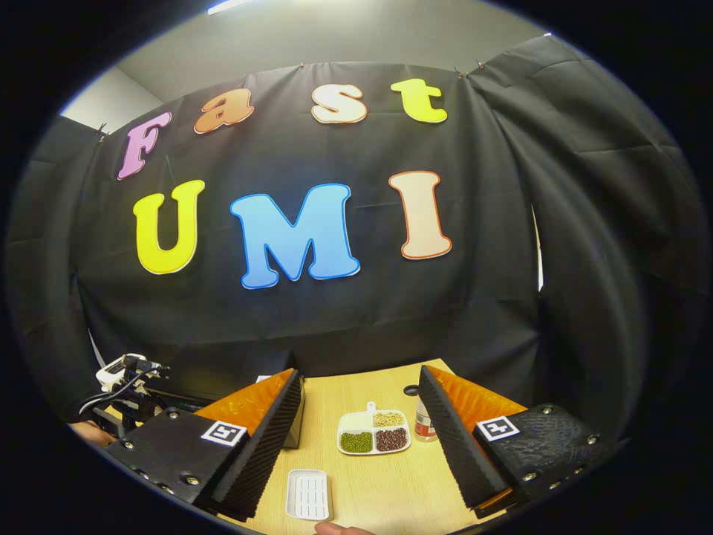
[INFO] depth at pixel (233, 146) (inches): 22.3
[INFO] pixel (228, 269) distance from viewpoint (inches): 23.3
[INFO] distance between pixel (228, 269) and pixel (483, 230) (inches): 30.5
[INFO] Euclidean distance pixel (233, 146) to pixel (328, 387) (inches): 34.2
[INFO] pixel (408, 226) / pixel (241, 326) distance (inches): 22.9
